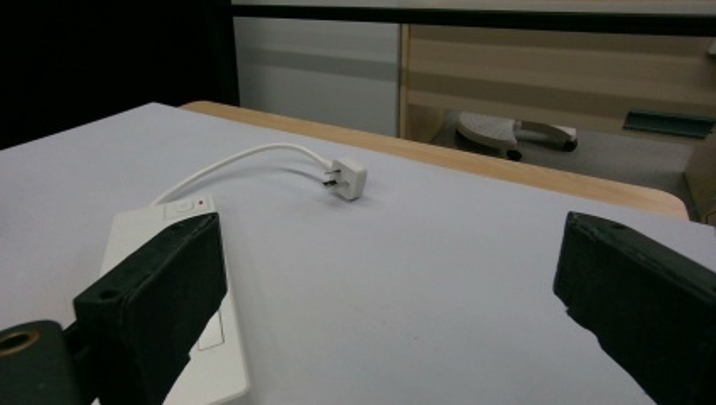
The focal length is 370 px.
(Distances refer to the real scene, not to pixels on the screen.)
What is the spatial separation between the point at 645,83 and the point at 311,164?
1.284m

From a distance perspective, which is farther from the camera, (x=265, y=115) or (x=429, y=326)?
(x=265, y=115)

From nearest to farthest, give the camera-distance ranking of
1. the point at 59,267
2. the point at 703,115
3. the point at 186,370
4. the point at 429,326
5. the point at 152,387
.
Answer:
1. the point at 152,387
2. the point at 186,370
3. the point at 429,326
4. the point at 59,267
5. the point at 703,115

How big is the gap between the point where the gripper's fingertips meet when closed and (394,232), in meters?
0.222

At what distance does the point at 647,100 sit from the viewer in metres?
1.208

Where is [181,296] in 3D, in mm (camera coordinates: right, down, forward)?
(-35, 19, 74)

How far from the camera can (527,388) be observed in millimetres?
206

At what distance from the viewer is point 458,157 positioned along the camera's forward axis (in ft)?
1.604

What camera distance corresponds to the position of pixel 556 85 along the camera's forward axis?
130.7cm

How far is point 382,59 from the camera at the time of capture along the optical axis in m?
1.473

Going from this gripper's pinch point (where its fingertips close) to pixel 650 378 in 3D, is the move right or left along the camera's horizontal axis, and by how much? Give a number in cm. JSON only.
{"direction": "right", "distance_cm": 4.6}

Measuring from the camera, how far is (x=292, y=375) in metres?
0.217

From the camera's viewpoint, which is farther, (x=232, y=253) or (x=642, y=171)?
(x=642, y=171)

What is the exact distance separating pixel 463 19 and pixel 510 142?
94.1 centimetres

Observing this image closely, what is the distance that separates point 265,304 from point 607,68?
1407 millimetres

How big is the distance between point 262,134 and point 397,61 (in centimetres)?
106.7

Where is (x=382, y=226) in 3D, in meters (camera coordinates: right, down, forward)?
(0.023, 0.023, 0.339)

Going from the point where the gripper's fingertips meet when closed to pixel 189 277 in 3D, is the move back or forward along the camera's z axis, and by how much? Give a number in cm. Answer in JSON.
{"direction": "back", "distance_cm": 3.5}

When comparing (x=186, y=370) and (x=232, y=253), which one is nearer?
(x=186, y=370)

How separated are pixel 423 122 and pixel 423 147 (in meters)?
1.340

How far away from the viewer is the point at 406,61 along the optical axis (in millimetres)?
1473

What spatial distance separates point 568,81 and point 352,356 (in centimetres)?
139.4

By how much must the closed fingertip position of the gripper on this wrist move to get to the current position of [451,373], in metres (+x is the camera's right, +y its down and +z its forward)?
(0.047, 0.094, 0.103)

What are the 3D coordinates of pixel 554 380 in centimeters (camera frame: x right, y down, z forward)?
(11.3, 10.3, 20.9)

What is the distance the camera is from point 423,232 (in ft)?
1.087

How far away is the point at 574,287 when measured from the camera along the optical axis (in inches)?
3.39

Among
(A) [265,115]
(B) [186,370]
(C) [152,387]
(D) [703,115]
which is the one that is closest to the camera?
(C) [152,387]
